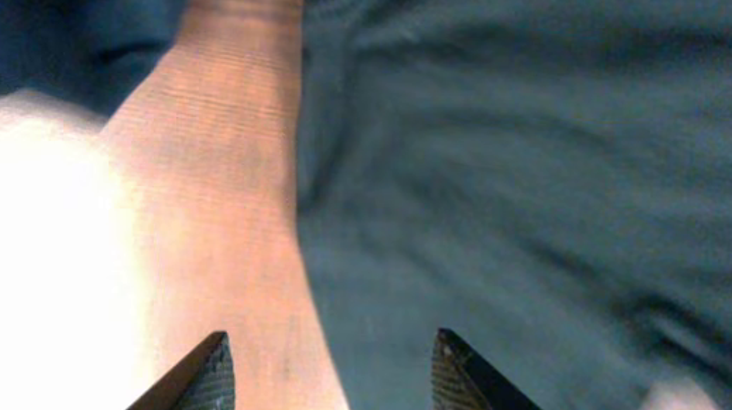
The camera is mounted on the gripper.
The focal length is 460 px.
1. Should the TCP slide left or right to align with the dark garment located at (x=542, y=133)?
right
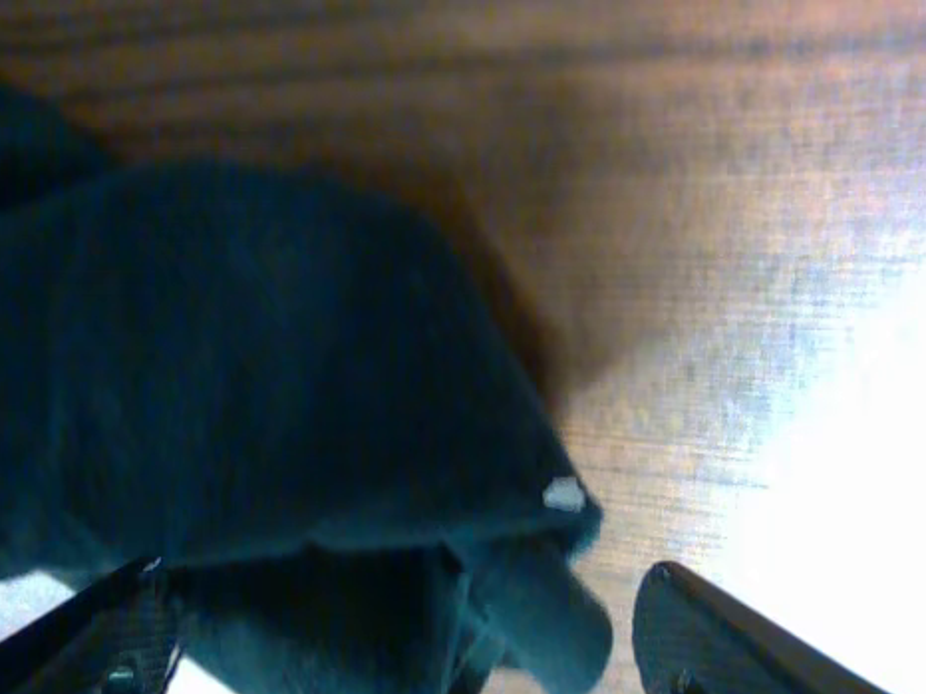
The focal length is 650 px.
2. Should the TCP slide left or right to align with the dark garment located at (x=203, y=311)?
left
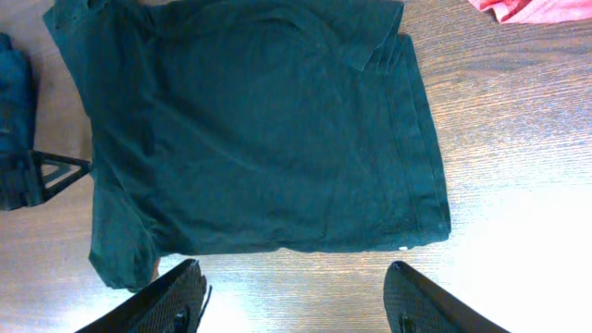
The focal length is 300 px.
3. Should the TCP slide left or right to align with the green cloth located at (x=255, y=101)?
left
